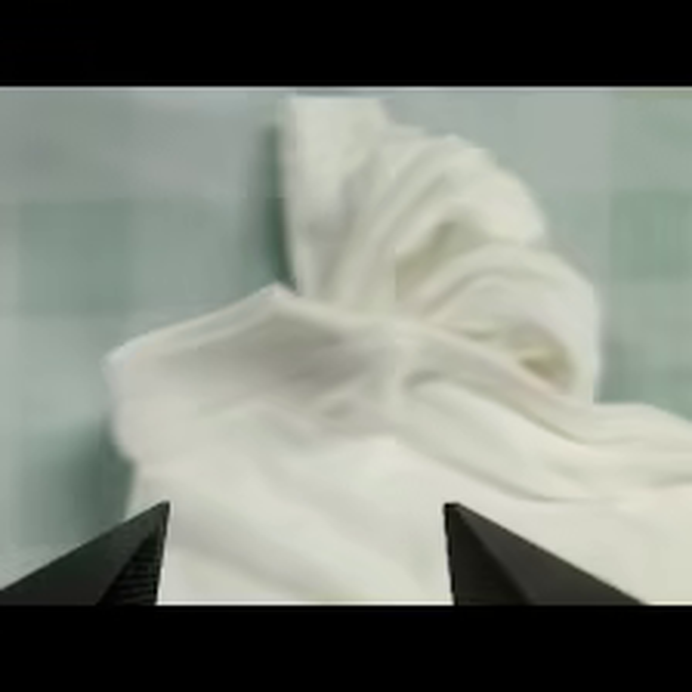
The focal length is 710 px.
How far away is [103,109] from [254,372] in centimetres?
11.5

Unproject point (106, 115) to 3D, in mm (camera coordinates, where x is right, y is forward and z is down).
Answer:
(-73, 269, -102)

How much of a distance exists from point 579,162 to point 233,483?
0.207 metres

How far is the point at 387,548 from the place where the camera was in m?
0.289

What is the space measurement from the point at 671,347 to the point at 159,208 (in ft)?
0.773

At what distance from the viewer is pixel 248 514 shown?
0.275m

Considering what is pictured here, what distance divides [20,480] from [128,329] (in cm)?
6.8

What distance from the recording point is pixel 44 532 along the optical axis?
0.860ft

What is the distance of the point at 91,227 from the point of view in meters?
0.267

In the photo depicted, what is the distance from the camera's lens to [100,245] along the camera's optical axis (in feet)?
0.878

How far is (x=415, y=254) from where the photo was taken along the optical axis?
0.952 ft

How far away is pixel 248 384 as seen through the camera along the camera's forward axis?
0.916 feet

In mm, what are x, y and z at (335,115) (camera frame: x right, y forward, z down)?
(14, 288, -109)

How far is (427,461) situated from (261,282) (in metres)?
0.101

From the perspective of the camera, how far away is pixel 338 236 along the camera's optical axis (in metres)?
0.287

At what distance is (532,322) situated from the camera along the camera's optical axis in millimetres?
292

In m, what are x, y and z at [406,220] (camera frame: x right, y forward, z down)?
(0.043, 0.289, -0.067)

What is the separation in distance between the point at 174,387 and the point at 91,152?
94 millimetres
